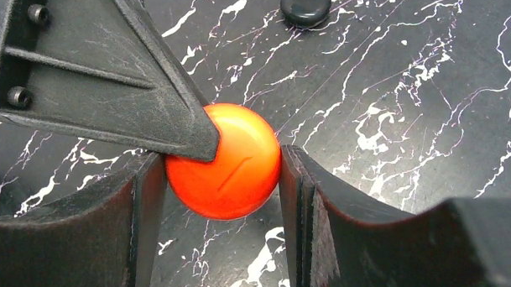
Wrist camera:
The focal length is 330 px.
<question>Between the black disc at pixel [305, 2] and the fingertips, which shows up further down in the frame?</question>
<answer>The fingertips are further down in the frame.</answer>
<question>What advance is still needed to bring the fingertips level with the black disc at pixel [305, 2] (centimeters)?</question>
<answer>19.7 centimeters or so.</answer>
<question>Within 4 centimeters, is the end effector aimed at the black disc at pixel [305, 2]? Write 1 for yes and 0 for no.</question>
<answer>0</answer>
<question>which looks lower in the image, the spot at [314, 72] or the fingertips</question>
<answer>In the image, the fingertips appear lower than the spot at [314, 72].</answer>
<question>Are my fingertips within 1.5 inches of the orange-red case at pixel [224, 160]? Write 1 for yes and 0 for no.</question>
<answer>1</answer>
